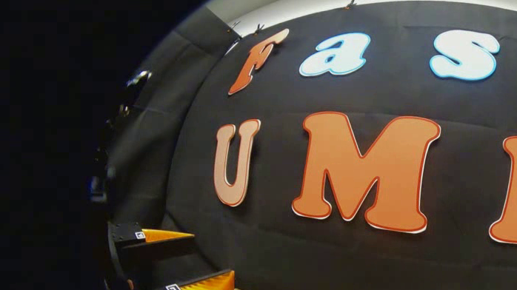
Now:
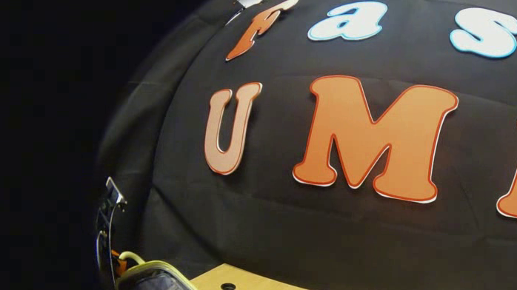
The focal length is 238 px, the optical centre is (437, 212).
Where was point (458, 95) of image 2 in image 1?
[440, 124]
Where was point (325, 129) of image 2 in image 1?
[318, 165]
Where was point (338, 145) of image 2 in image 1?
[330, 180]
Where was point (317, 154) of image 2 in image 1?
[312, 188]
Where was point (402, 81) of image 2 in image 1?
[386, 114]
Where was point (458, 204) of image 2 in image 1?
[449, 232]
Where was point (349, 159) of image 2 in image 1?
[342, 193]
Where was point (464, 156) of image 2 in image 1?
[451, 184]
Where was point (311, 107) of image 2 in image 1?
[305, 144]
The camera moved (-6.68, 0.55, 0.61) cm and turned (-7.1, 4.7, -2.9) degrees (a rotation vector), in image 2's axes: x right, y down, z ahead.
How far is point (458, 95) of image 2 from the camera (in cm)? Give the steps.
In image 1: (440, 124)
Lens distortion: too large to triangulate
Depth ≈ 48.7 cm
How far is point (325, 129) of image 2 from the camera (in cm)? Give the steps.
In image 1: (318, 165)
Lens distortion: too large to triangulate
Depth ≈ 46.5 cm
